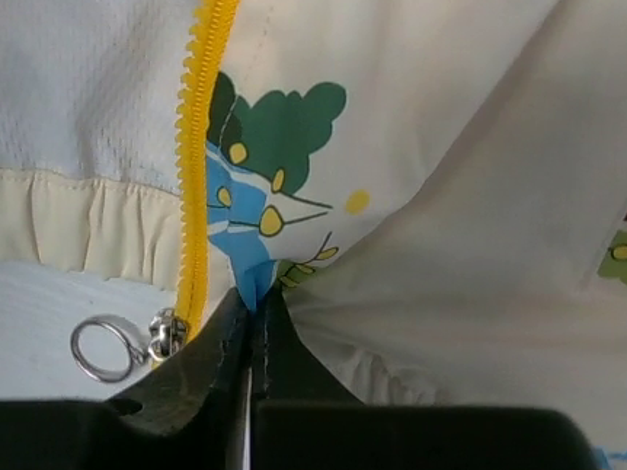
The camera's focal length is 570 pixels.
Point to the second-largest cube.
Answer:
Not in frame.
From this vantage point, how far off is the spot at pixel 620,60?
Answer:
122 millimetres.
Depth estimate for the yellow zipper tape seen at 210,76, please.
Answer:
119 millimetres.
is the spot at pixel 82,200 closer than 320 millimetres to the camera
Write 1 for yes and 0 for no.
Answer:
1
